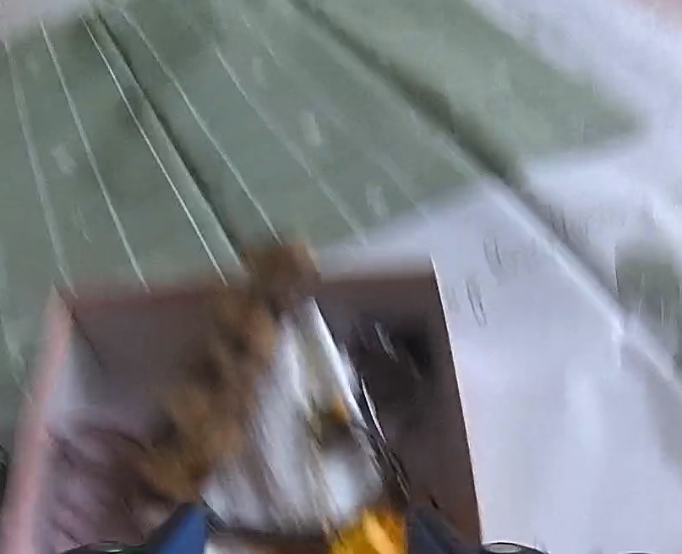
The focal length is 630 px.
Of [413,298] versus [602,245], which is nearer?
[413,298]

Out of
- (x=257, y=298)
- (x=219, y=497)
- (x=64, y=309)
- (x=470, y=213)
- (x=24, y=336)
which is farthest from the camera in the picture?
(x=470, y=213)

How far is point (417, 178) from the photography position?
452mm

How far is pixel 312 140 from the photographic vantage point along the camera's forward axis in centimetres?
48.4

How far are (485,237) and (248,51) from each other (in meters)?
0.32

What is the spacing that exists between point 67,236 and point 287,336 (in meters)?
0.24

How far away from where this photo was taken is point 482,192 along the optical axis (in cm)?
44.1

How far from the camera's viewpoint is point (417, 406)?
0.978 feet

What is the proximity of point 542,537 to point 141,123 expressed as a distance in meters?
0.45

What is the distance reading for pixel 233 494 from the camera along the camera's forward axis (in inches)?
9.87

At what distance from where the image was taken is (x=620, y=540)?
0.28 meters

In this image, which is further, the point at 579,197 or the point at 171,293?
the point at 579,197

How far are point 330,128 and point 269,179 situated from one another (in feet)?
0.25

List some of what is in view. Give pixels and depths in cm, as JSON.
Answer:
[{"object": "open pink box", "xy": [448, 393], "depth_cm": 28.4}, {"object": "bed", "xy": [295, 79], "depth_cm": 54.5}, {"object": "plush toy", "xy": [218, 399], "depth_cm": 26.1}]

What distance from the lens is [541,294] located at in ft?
1.25

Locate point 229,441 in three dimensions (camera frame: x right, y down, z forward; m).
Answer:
(-0.047, 0.069, 0.255)

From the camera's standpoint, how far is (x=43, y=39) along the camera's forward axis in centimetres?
66.4

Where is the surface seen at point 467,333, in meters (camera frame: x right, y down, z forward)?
(0.075, 0.032, 0.365)
